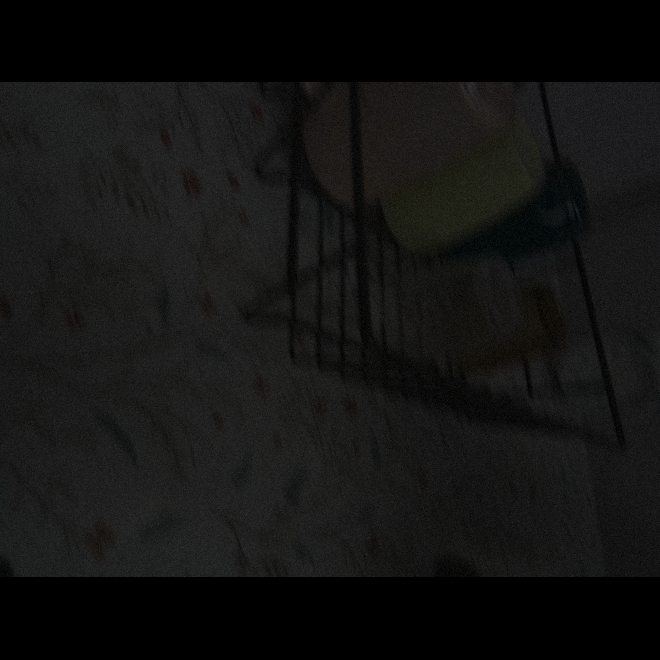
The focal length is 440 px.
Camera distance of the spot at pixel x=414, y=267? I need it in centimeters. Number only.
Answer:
43.1
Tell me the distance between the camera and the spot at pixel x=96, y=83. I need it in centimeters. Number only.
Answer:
24.3
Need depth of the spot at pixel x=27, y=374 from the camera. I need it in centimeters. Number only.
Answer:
18.0
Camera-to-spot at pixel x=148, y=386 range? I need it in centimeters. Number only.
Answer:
22.7
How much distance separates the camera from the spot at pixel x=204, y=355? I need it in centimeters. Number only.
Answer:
26.1
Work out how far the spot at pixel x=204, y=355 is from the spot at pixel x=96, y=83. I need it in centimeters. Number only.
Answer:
16.9
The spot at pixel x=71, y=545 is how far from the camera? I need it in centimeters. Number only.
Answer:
18.0
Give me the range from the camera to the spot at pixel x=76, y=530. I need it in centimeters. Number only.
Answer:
18.4
